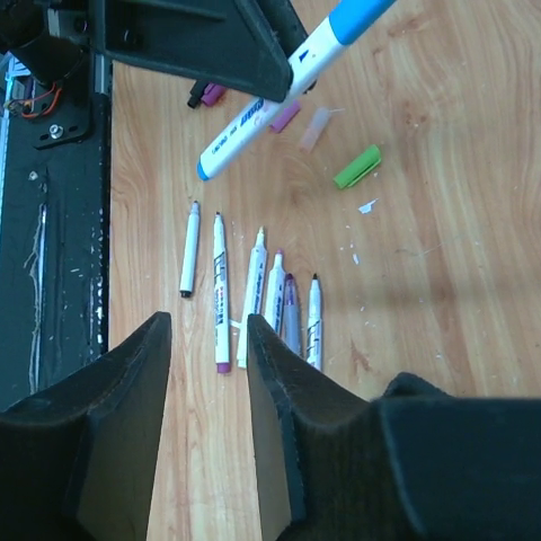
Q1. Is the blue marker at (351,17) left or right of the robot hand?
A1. right

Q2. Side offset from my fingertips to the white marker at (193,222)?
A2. left 2.2cm

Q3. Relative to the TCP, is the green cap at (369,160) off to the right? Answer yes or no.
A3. yes

